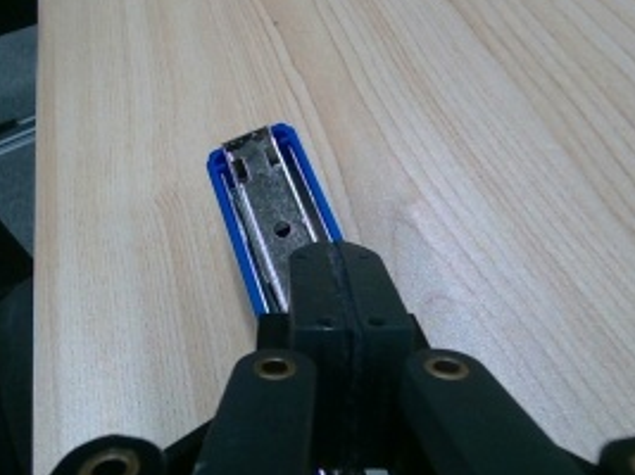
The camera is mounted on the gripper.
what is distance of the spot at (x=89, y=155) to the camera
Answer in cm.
21.0cm
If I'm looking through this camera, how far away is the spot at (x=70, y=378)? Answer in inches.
6.2in
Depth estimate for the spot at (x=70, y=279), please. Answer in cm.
17.8cm
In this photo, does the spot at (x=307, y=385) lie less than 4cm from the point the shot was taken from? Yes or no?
No
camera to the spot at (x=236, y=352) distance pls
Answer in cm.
15.1cm
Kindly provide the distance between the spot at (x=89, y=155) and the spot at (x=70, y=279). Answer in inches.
2.3in
